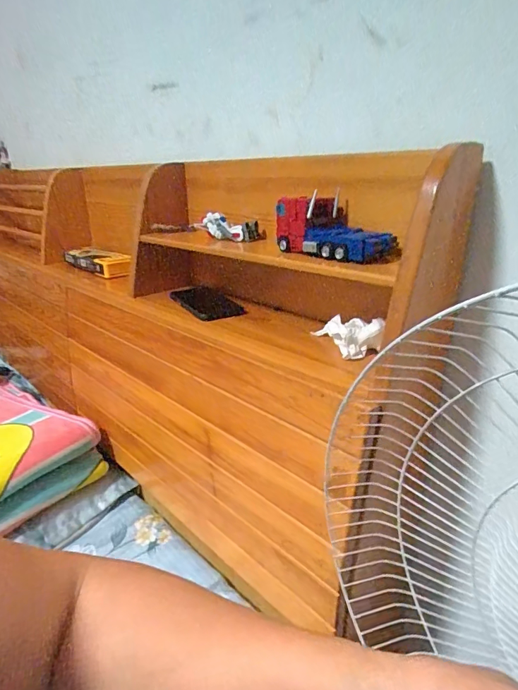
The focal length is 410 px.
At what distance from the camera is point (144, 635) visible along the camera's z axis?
0.23 metres

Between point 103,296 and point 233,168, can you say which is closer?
point 233,168

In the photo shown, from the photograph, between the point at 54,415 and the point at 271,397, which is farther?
the point at 54,415

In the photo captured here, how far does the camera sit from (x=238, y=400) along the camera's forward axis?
0.54m

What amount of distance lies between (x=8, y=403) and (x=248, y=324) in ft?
2.09

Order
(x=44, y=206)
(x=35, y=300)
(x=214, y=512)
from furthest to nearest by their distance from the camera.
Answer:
1. (x=44, y=206)
2. (x=35, y=300)
3. (x=214, y=512)

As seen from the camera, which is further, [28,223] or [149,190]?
[28,223]

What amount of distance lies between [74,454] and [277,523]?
1.497ft

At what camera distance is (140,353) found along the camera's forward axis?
0.72 meters

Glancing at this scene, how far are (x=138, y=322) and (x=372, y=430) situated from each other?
449 millimetres

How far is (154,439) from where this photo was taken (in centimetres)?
72.4

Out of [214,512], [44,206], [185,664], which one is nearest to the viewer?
[185,664]

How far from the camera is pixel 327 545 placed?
473 millimetres

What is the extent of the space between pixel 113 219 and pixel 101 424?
1.677 feet

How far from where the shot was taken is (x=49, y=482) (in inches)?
29.42

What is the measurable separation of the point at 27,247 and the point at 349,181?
1102mm

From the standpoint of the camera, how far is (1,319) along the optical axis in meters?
1.39

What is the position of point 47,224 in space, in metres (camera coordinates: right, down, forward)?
(-0.598, -0.342, 1.172)

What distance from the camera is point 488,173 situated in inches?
17.83

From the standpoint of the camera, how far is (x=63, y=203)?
43.65 inches

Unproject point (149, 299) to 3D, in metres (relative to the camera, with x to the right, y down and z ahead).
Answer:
(-0.196, -0.082, 0.745)

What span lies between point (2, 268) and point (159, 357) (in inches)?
31.94

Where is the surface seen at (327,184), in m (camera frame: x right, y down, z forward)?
(0.092, -0.214, 0.553)
